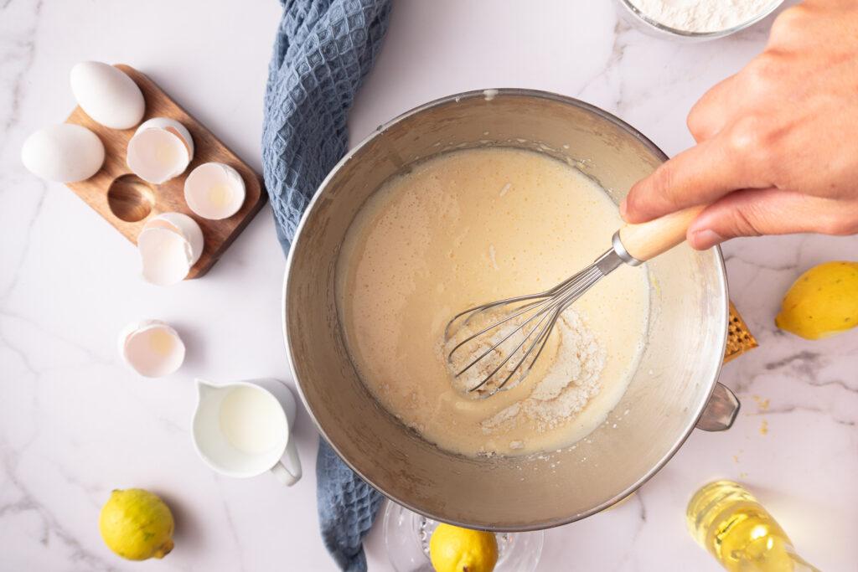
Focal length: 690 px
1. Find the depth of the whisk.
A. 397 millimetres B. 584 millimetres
A
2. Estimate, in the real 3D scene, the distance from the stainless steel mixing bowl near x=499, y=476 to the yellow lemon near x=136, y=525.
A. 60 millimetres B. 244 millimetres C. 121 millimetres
B
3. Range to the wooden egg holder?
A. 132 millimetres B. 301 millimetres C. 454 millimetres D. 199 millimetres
C
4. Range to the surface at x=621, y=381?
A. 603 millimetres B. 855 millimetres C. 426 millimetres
C
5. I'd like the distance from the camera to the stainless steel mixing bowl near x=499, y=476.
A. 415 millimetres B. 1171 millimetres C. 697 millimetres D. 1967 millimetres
A
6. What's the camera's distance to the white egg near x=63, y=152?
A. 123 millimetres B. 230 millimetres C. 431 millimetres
C
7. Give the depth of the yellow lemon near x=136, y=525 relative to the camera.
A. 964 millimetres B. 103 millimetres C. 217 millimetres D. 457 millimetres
D
